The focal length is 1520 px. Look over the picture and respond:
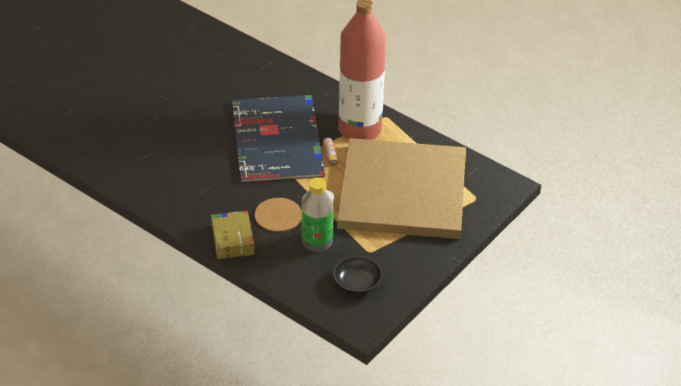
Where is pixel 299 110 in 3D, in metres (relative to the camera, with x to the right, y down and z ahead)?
(-0.084, -0.168, 3.113)

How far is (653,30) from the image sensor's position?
433.9 centimetres

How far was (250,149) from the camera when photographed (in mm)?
3025

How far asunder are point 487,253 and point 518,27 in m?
0.912

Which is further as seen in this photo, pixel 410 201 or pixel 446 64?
pixel 446 64

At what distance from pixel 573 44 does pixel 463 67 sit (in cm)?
33.4

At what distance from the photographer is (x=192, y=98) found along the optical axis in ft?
10.338

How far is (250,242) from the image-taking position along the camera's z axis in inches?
110.57

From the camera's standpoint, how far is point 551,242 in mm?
3712

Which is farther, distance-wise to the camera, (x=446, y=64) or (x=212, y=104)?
(x=446, y=64)

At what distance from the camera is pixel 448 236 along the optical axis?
2.862 m

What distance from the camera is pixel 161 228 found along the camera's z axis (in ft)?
9.425

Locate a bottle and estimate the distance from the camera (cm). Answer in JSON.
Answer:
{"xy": [361, 75], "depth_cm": 294.3}

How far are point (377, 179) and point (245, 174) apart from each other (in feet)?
0.850

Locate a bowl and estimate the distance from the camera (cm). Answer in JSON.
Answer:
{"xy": [357, 274], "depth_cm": 279.0}

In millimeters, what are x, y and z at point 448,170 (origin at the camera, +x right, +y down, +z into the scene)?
(210, -45, 2970)

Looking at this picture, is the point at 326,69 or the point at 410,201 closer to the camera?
the point at 410,201

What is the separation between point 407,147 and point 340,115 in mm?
150

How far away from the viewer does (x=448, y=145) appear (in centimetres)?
305.9
